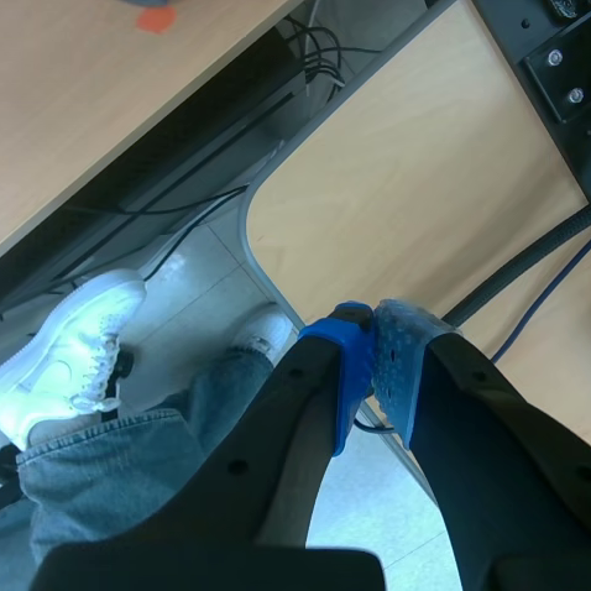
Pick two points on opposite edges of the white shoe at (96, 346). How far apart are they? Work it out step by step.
True size ~ 27.0 cm
Opposite edges: (8, 437), (145, 296)
Size in the image = sqrt((145 - 8)**2 + (437 - 296)**2) = 197 px
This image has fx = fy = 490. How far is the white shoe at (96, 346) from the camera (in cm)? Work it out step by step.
Depth = focal length * true size / size in the image = 490 * 27.0 / 197 = 67.2 cm
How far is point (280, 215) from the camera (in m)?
0.373
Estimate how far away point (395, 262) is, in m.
0.383
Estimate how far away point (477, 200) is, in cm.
37.2
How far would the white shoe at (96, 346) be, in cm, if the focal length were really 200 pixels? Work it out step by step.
Depth = focal length * true size / size in the image = 200 * 27.0 / 197 = 27.4 cm
